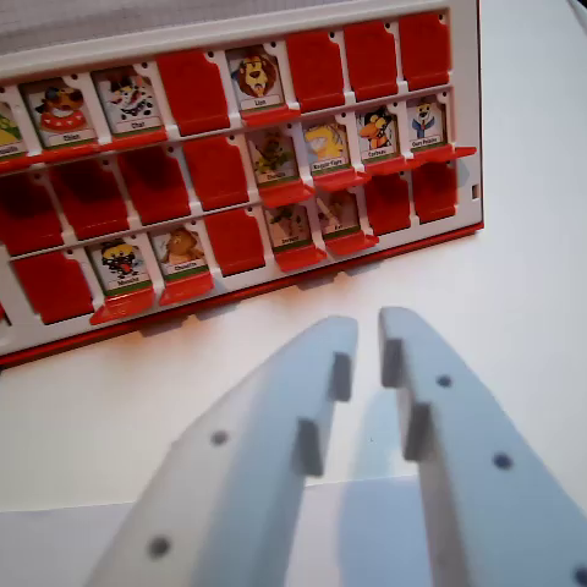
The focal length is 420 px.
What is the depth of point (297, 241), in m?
0.257
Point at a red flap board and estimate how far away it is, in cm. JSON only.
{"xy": [16, 204], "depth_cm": 20.2}
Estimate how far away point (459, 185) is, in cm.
26.6
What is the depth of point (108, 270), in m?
0.229
